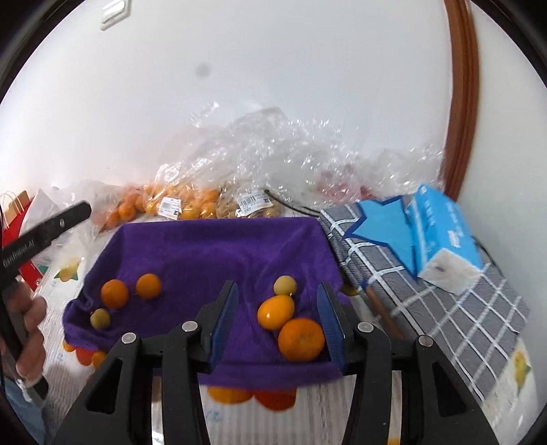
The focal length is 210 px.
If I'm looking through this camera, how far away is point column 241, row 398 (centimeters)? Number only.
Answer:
14.7
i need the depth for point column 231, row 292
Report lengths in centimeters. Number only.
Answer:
10.3
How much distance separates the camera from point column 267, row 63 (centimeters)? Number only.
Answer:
29.9
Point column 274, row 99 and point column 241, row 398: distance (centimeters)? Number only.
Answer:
45.2
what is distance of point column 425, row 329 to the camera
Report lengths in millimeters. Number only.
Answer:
145
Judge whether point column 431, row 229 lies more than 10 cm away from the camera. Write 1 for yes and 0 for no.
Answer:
1
